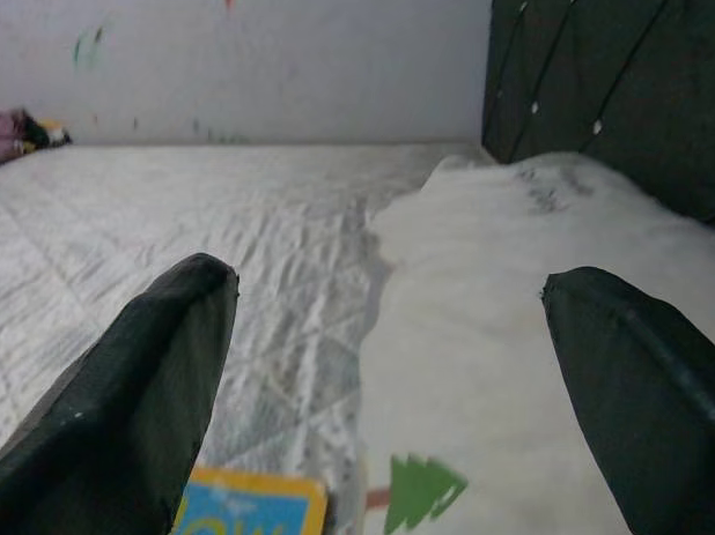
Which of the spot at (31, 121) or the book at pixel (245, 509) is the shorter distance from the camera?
the book at pixel (245, 509)

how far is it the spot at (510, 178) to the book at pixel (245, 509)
38.1 cm

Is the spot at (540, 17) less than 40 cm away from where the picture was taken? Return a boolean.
false

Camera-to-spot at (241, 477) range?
36.1 cm

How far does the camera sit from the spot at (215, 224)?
83.0 cm

